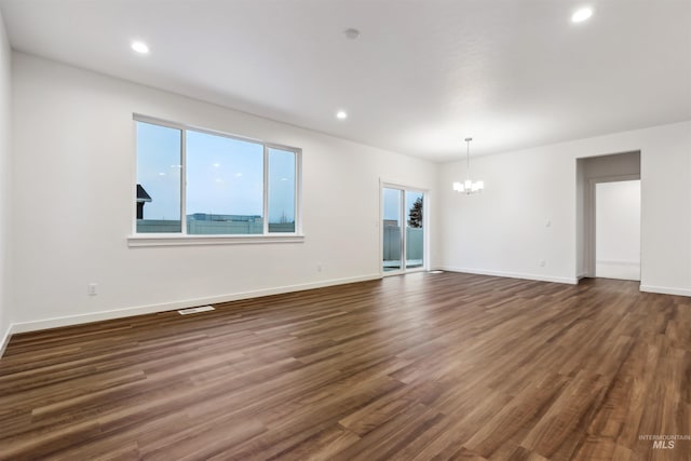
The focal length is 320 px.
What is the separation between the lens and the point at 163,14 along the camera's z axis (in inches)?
105

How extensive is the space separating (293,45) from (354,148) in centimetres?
347

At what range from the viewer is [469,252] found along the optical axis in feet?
26.0

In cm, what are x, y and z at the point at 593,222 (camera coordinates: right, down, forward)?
(553, -17, 710)

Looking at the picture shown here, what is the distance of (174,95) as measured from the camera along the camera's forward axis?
13.8 ft

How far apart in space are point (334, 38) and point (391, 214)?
491 centimetres

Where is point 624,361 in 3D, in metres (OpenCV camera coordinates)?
(2.27, 1.06, 2.59)

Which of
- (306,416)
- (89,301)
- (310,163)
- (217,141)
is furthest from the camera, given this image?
(310,163)

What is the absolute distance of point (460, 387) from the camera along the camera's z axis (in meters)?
2.14

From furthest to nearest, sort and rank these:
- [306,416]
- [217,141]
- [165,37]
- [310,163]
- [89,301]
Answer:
[310,163] > [217,141] > [89,301] > [165,37] > [306,416]

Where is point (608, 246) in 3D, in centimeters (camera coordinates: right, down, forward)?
(768, 47, 930)

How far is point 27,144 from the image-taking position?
327cm

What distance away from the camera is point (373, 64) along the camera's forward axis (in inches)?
135

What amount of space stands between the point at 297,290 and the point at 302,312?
1.40m

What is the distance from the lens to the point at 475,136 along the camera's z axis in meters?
6.00

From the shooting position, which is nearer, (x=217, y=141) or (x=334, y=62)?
(x=334, y=62)

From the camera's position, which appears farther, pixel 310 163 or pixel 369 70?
pixel 310 163

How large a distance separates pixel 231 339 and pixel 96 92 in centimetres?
322

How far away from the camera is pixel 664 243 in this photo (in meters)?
5.34

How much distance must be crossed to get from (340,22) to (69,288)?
3880mm

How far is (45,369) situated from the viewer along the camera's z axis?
93.8 inches

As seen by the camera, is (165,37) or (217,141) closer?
(165,37)

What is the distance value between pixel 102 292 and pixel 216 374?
2.28 metres
